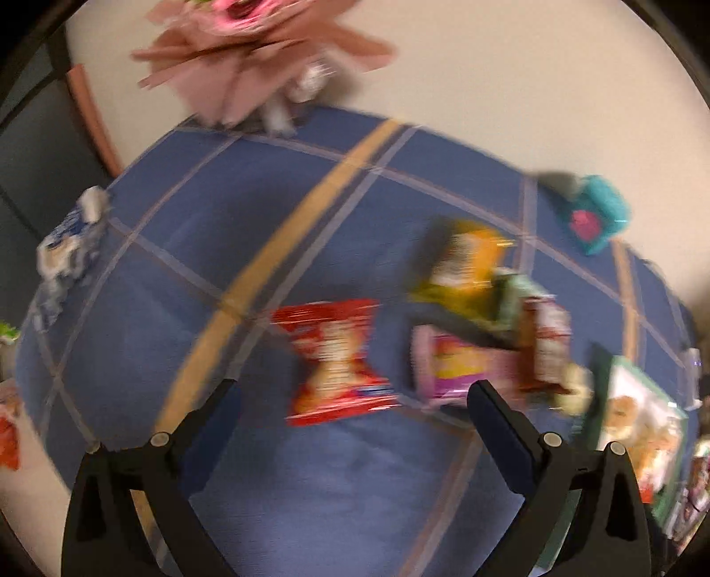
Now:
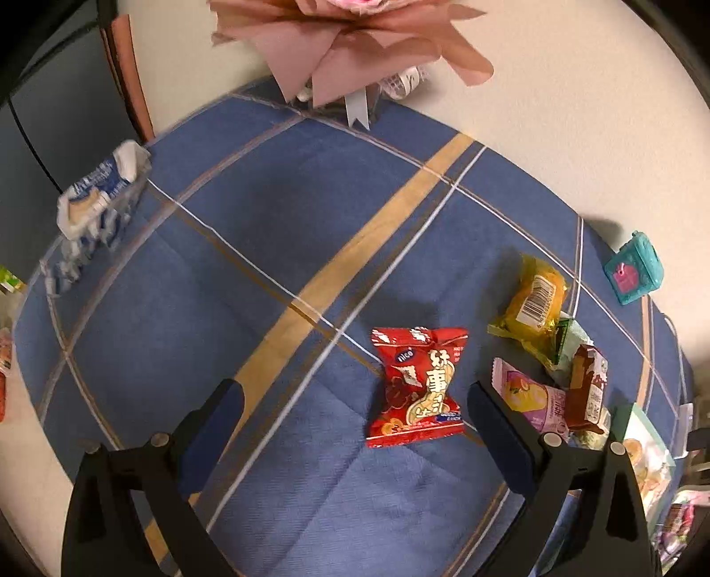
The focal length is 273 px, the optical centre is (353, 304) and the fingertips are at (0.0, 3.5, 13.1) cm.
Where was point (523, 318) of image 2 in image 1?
[440, 279]
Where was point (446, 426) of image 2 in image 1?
[376, 401]
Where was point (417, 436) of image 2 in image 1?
[344, 413]
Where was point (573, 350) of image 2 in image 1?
[520, 306]
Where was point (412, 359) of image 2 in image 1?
[312, 333]
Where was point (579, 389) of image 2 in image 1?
[528, 346]
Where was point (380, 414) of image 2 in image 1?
[301, 393]
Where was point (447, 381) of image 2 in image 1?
[351, 349]
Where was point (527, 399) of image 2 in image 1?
[461, 364]
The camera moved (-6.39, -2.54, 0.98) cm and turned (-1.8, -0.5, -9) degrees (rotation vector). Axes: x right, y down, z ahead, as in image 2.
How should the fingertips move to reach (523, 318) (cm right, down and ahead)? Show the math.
In image 1: (440, 279)
Lens distortion: too large to triangulate
Depth ≈ 18.9 cm
Right of the camera ≈ 13.7 cm
Down from the camera ≈ 1.1 cm
From the fingertips = (right, down, depth) - fingertips = (13.7, 1.1, 18.9) - (0.0, 3.5, 13.1) = (13.7, -2.4, 5.8) cm
Between the fingers? no
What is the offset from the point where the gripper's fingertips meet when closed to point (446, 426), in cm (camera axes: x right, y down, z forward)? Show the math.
In image 1: (376, 401)
Lens distortion: too large to triangulate
Depth ≈ 17.7 cm
Right of the camera ≈ 6.8 cm
Down from the camera ≈ 8.9 cm
From the fingertips = (right, down, depth) - fingertips = (6.8, 8.9, 17.7) - (0.0, 3.5, 13.1) = (6.8, 5.4, 4.6) cm
Between the fingers? no
